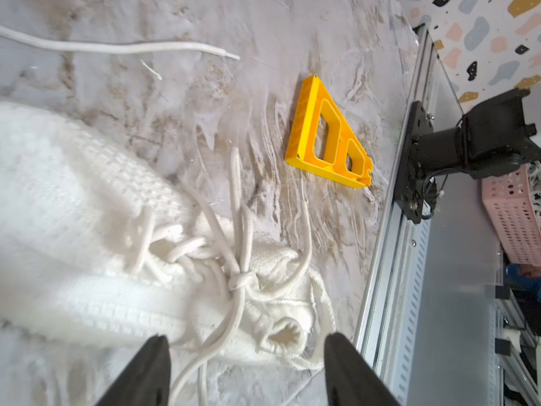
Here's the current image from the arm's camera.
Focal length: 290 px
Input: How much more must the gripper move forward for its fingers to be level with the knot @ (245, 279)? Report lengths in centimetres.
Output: Roughly 4.6 cm.
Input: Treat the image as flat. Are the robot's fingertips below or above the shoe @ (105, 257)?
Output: Below.
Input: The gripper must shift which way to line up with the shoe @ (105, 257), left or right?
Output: Left.
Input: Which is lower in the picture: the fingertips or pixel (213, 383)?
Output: Pixel (213, 383).
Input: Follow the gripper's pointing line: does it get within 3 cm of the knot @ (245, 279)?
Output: yep
